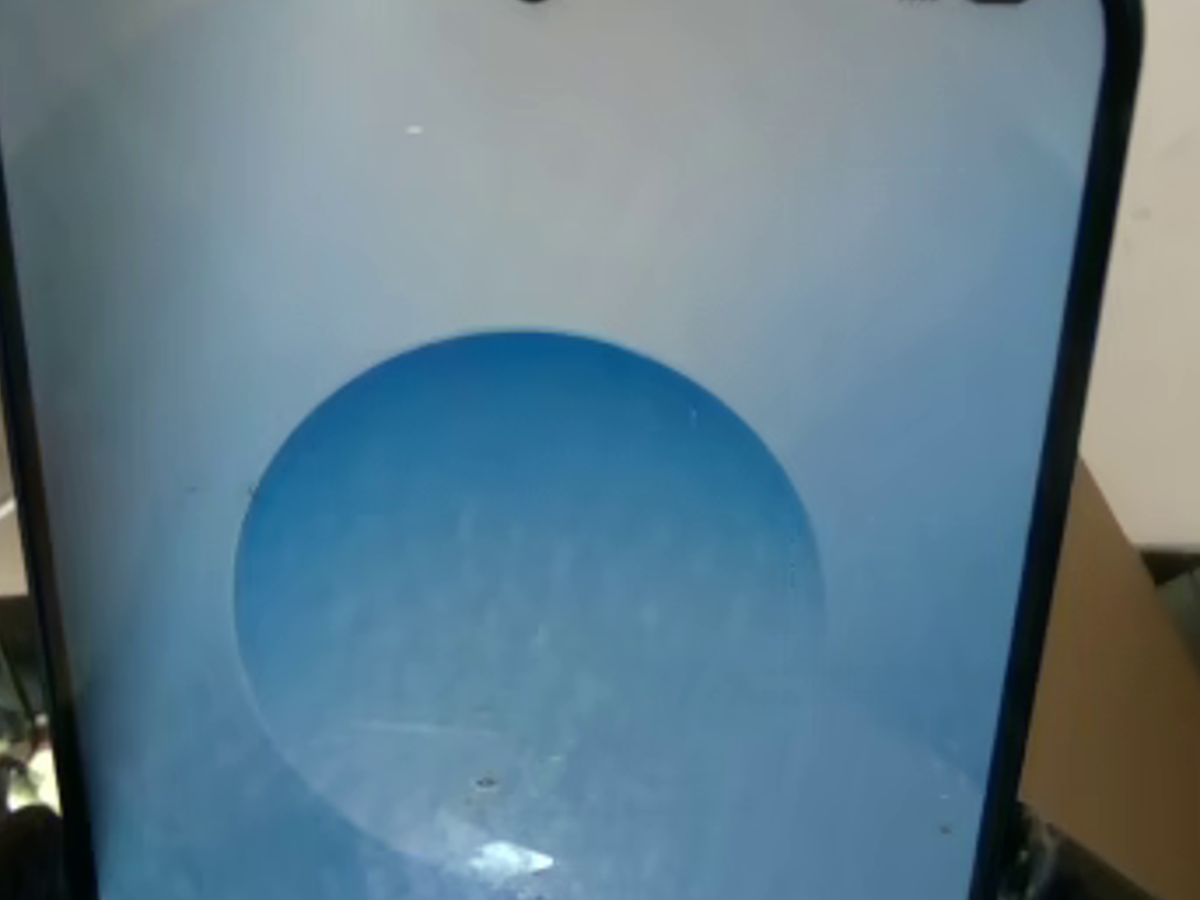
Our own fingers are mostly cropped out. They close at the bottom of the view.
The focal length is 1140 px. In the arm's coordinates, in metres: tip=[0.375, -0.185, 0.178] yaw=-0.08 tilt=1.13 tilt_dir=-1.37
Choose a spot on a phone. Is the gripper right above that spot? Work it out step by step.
Phone: at (551, 204)
Going straight down, the gripper lands at: (536, 876)
Gap right in the picture ≈ 0.025 m
Gap up in the picture ≈ 0.028 m
Picture right, in the arm's axes = (cos(yaw), sin(yaw)) = (cos(-0.08), sin(-0.08)) = (0.997, -0.080)
Picture up, in the arm's axes = (-sin(yaw), cos(yaw)) = (0.080, 0.997)
Move = gap right × picture right + gap up × picture up = 0.025 × (0.997, -0.080) + 0.028 × (0.080, 0.997) = (0.027, 0.026) m
Goal = tip + move = (0.375, -0.185) + (0.027, 0.026) = (0.402, -0.159) m
Length of the move = √(0.027² + 0.026²) = 0.037 m
Lined up (within 0.02 m)? 0.037 ≥ 0.02, so no
